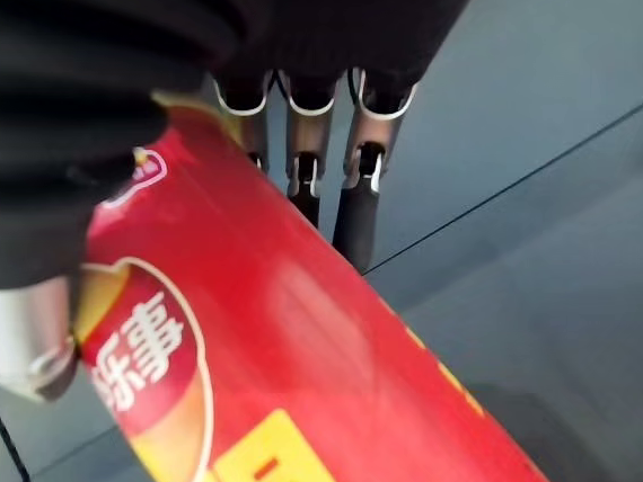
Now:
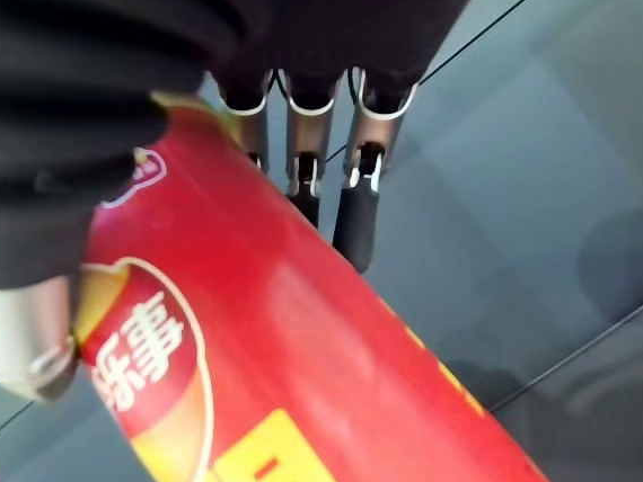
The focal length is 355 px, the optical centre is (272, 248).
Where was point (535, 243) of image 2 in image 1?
[616, 365]
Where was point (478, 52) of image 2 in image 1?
[577, 160]
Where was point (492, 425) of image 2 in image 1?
on the gripper
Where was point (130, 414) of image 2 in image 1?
on the gripper
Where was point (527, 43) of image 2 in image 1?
[633, 156]
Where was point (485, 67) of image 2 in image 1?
[583, 176]
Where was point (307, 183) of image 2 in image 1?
on the gripper
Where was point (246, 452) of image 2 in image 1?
moved
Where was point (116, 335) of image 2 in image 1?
moved
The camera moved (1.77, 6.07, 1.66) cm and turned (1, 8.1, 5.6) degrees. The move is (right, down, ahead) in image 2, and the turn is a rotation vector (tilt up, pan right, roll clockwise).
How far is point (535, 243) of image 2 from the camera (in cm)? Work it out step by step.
Match in image 1: (616, 365)
Lens distortion: small
Without the rotation = (616, 365) rotated by (-1, -8.1, -5.6) degrees = (540, 330)
Parallax in y = 330 − 243 = 87 px
Pixels from centre = 330 − 248 = 82 px
Depth = (focal length × move down − pixels from centre × move ahead) ÷ parallax = (355 × 6.07 − 82 × 1.66) ÷ 87 = (2154.85 − 136.12) ÷ 87 = 2018.73 ÷ 87 = 23.2 cm
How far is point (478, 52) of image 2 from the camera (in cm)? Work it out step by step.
Match in image 1: (577, 160)
Lens distortion: small
Without the rotation = (577, 160) rotated by (-1, -8.1, -5.6) degrees = (489, 151)
Parallax in y = 151 − 52 = 99 px
Pixels from centre = 151 − 248 = -97 px
Depth = (focal length × move down − pixels from centre × move ahead) ÷ parallax = (355 × 6.07 − (-97) × 1.66) ÷ 99 = (2154.85 − (-161.02)) ÷ 99 = 2315.87 ÷ 99 = 23.4 cm
